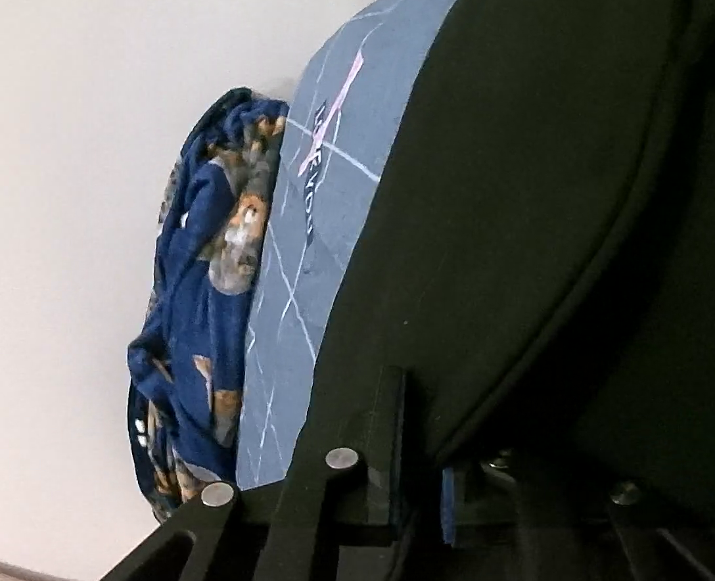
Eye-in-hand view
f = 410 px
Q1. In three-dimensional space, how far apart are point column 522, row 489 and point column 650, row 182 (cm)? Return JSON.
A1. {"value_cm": 6.4}

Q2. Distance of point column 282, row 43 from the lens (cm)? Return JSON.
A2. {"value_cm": 53.7}

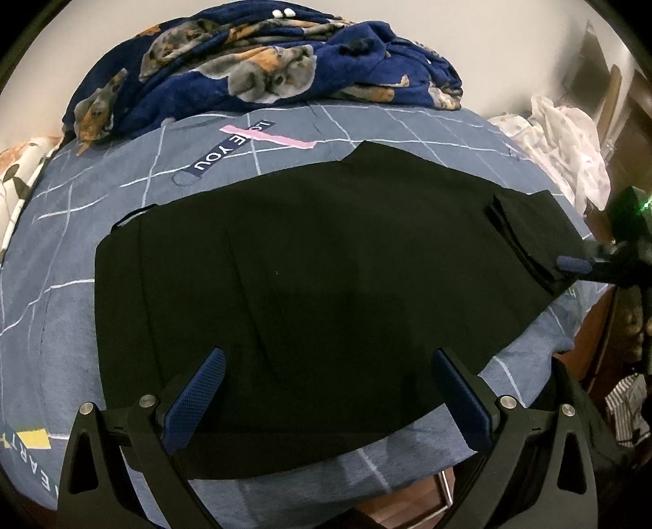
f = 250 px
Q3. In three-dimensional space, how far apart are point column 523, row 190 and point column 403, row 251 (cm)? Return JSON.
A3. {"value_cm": 36.4}

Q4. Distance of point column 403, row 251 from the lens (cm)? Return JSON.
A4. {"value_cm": 17.8}

